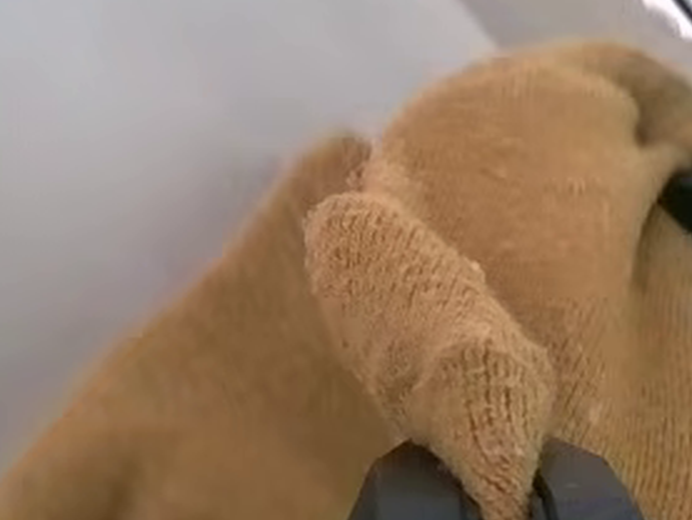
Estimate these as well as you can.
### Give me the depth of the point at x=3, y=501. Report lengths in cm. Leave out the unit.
12.7

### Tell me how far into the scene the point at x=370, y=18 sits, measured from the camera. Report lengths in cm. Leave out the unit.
31.7

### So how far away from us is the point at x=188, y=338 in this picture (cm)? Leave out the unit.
15.6

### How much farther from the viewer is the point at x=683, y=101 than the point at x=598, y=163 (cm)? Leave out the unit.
3.6

